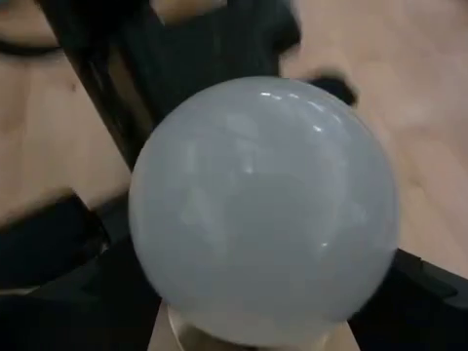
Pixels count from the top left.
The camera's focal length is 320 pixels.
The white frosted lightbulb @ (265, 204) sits 47 millimeters from the gripper's fingertips.
